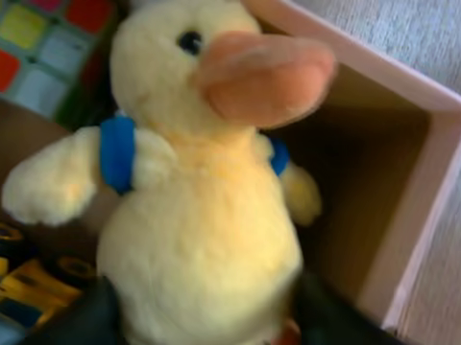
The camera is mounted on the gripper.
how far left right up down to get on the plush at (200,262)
Left: 0.2 cm; up: 2.0 cm.
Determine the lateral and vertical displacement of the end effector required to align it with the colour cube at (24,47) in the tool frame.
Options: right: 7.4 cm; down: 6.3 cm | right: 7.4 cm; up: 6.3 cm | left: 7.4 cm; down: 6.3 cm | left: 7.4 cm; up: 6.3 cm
left: 7.4 cm; up: 6.3 cm
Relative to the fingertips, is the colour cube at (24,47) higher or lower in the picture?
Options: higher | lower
higher
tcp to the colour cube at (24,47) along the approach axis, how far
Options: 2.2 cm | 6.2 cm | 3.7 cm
6.2 cm
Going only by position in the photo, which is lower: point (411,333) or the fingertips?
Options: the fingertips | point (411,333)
point (411,333)
